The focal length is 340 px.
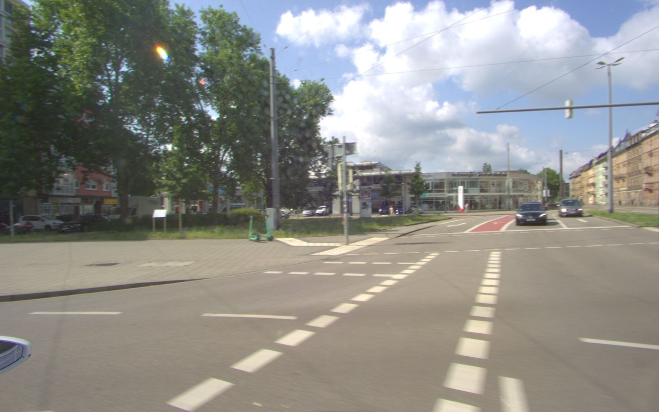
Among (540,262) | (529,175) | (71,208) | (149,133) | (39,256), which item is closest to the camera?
(540,262)

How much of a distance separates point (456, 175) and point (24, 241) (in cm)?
6065

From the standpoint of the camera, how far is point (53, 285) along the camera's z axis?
731 centimetres

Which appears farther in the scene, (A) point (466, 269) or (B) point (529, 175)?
(B) point (529, 175)

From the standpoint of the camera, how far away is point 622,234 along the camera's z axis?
15.4m

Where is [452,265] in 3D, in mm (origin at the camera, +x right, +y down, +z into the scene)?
(3343, 1390, 9166)

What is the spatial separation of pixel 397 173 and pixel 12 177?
50.8 metres

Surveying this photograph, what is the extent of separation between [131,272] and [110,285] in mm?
1855

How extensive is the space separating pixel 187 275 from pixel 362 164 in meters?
64.0

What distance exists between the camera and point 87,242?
51.5ft

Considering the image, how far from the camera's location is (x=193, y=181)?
19846mm

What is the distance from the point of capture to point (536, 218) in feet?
70.7

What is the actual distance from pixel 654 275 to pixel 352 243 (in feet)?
33.6

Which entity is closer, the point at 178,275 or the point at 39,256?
the point at 178,275

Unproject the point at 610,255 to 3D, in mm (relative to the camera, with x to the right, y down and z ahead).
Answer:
(8192, 1217, 9828)

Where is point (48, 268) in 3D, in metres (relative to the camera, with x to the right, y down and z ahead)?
(-8.14, 1.57, 9.75)

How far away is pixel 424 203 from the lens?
241 ft

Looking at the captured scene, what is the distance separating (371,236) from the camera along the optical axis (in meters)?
18.8

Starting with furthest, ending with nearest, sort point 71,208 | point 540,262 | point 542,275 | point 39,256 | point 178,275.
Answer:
point 71,208
point 39,256
point 540,262
point 178,275
point 542,275

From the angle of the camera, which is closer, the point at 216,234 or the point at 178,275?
the point at 178,275

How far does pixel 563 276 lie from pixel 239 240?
13.2 m

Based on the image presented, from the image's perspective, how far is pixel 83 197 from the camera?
41.2m

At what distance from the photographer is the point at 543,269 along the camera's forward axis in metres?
8.11
